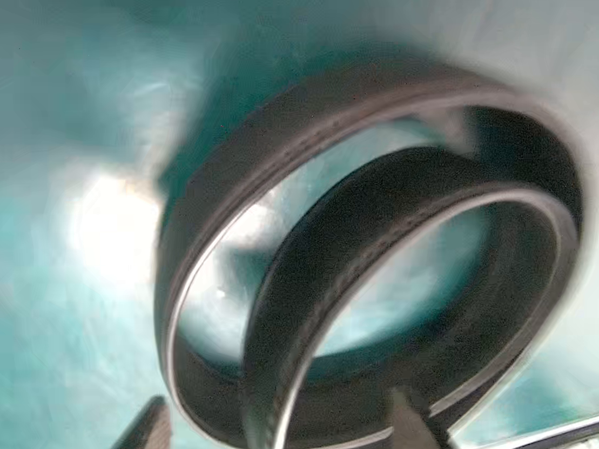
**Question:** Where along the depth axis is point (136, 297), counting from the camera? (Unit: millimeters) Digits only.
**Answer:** 133

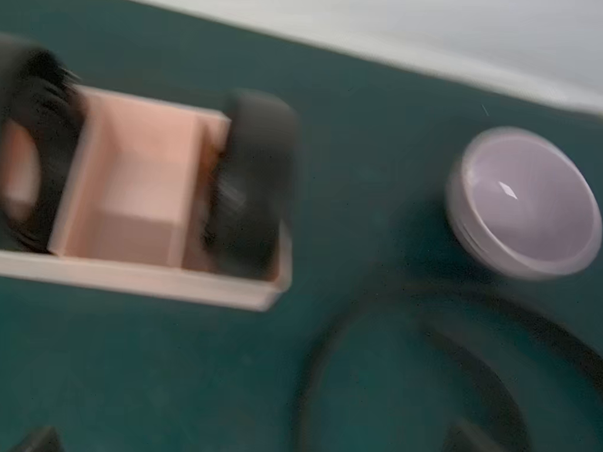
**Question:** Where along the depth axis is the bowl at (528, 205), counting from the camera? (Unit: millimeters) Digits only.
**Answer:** 412

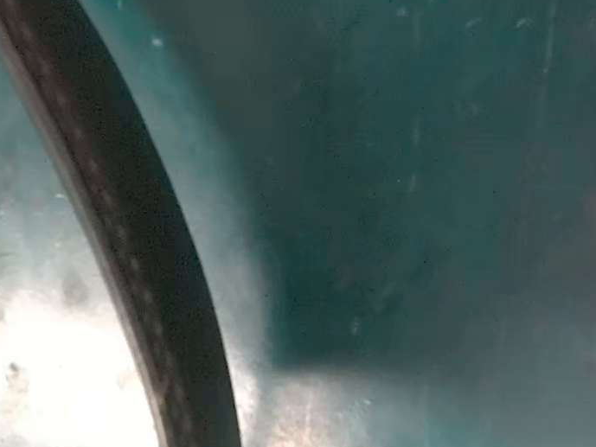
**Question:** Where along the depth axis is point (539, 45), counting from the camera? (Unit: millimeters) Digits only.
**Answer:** 120

